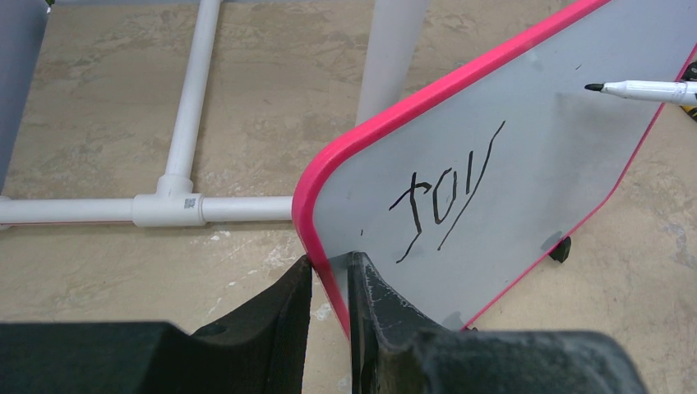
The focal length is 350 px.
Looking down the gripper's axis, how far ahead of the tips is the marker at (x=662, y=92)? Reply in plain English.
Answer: 6.7 centimetres.
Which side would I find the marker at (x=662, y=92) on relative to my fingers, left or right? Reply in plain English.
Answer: Right!
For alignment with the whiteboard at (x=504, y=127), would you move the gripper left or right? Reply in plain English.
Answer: I'd say right.
